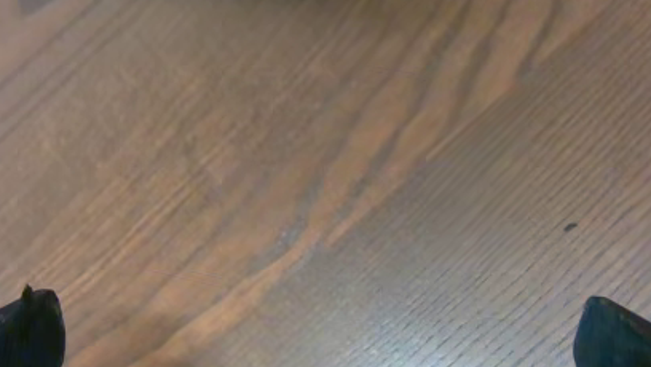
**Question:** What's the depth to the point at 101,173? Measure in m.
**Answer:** 0.331

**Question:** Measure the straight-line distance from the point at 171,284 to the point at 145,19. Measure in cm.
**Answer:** 16.8

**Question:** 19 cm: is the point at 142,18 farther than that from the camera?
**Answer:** Yes

